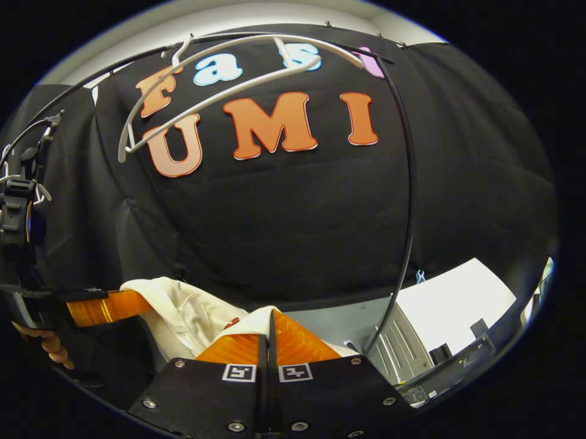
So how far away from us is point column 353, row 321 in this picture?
Roughly 106.2 cm from the viewpoint.
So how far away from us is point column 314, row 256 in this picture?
Roughly 108.6 cm from the viewpoint.
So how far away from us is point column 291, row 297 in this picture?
Roughly 122.4 cm from the viewpoint.
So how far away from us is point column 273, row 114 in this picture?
Roughly 75.3 cm from the viewpoint.
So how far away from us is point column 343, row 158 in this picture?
Roughly 87.6 cm from the viewpoint.
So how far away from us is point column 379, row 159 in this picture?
Roughly 89.4 cm from the viewpoint.
